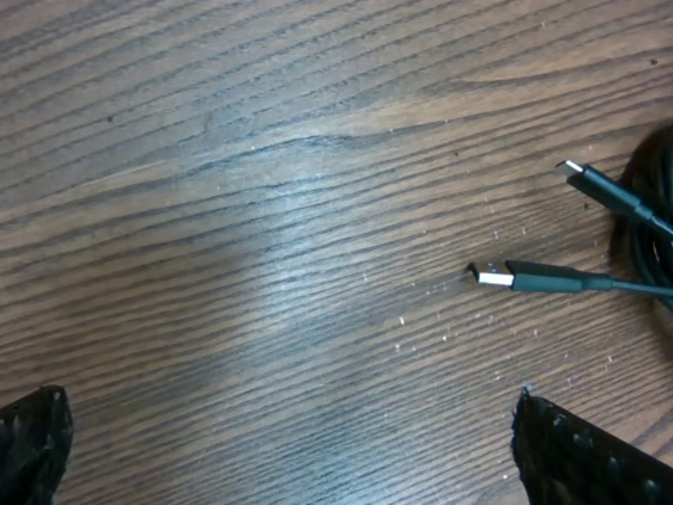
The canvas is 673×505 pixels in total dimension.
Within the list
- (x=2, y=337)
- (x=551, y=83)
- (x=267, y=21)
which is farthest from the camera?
(x=551, y=83)

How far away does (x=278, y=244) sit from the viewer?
170 mm

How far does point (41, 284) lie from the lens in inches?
5.87

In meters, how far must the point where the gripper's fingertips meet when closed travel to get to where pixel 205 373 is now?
0.080

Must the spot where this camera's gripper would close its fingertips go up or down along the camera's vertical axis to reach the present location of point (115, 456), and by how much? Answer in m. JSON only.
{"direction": "down", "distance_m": 0.039}

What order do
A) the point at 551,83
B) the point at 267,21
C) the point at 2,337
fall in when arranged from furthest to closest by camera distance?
1. the point at 551,83
2. the point at 267,21
3. the point at 2,337

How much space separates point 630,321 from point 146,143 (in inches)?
8.50

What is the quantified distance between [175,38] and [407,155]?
0.097 meters

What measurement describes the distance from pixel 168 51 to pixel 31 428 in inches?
5.28

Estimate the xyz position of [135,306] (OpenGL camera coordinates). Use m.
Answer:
(-0.072, -0.019, -0.157)

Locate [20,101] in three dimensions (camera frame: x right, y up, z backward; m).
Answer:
(-0.109, 0.052, -0.148)

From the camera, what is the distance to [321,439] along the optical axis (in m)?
0.174

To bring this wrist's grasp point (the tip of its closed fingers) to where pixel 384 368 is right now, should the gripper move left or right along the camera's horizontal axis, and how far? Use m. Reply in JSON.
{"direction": "right", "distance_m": 0.027}

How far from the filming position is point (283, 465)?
0.171 m

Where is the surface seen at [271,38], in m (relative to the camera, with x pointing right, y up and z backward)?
(-0.025, 0.081, -0.170)

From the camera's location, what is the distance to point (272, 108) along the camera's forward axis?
6.69 inches

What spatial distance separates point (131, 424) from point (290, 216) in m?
0.095

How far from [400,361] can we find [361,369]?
0.64 inches

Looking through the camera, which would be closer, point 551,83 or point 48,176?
point 48,176

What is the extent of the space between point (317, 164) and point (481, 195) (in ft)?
0.228

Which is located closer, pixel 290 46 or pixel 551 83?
pixel 290 46

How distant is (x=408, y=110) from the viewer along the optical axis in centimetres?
18.4

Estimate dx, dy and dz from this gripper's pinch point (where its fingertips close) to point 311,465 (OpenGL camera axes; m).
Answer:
(-0.001, -0.047, -0.079)

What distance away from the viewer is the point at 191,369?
162 millimetres

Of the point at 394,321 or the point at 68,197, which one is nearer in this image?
the point at 68,197

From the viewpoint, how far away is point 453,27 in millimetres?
189

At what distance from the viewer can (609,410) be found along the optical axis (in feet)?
0.681
